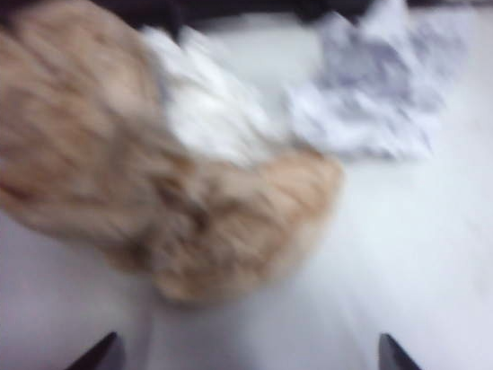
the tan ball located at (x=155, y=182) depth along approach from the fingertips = 2.2cm
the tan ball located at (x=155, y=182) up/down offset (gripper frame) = up: 2.9cm
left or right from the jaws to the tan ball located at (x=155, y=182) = left
